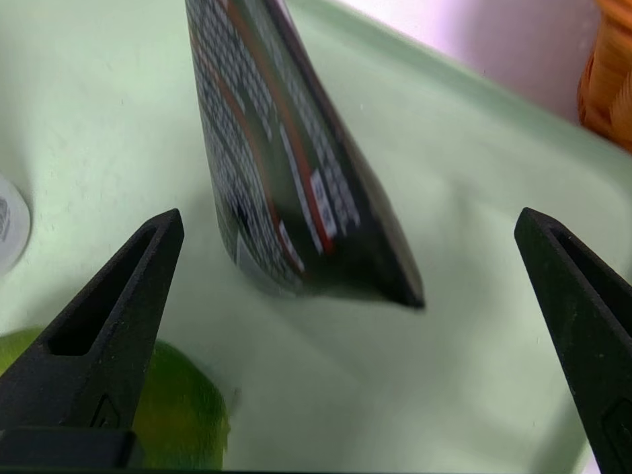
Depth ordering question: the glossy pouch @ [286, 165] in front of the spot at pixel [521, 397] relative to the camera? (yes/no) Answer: yes
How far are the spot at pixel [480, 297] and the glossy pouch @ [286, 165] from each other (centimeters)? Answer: 12.5
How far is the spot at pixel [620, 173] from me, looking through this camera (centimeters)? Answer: 16.7
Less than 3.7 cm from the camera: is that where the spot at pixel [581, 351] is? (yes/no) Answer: no
